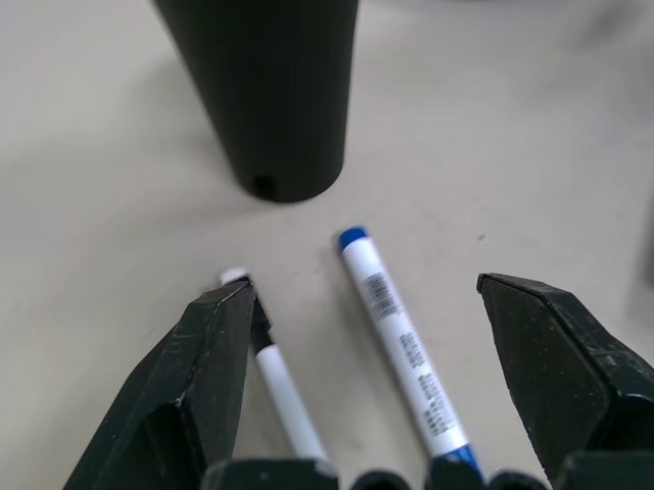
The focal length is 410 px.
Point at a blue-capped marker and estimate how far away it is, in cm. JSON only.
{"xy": [436, 421], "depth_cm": 15.0}
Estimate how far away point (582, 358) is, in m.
0.065
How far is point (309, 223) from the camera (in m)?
0.199
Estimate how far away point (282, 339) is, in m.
0.173
